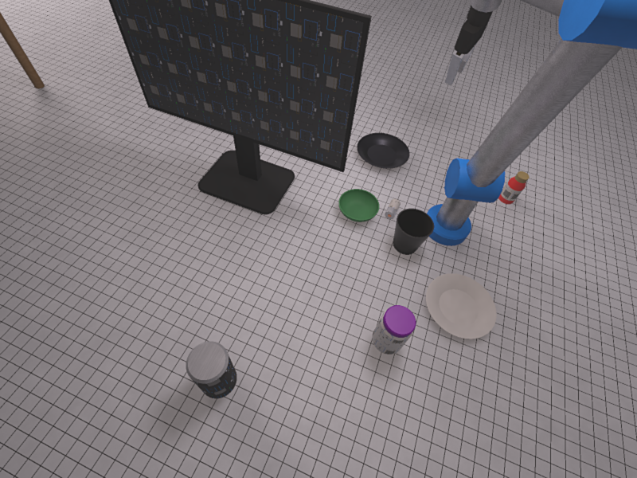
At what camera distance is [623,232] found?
0.939 meters

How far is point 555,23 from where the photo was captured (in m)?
1.672

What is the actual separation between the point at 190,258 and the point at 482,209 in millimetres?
757

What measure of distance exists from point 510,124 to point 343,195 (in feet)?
1.386

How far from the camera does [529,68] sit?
140.7 cm

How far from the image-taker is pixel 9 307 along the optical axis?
708mm

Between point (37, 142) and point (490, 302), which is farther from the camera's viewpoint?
point (37, 142)

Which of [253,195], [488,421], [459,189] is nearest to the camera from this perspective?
[488,421]

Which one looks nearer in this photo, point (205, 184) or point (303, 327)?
point (303, 327)

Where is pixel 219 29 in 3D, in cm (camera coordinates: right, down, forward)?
(-17.9, -37.7, 63.6)

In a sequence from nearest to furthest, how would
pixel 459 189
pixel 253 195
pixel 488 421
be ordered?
1. pixel 488 421
2. pixel 459 189
3. pixel 253 195

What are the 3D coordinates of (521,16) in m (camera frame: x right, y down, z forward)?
(0.977, -1.069, 1.693)

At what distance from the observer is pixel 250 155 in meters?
0.875

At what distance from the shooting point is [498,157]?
0.635m

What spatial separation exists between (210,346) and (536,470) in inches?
23.48

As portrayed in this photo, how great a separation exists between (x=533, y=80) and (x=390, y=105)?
2.356ft

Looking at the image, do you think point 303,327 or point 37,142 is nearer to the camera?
point 303,327

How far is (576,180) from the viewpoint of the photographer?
1044 mm

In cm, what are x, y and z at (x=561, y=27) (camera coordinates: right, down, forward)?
(30.4, -26.5, 44.1)

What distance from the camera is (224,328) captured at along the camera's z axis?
71.4 centimetres

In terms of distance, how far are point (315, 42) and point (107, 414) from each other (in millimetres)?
728

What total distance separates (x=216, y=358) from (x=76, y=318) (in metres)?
0.356

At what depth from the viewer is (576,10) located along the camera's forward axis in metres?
0.416
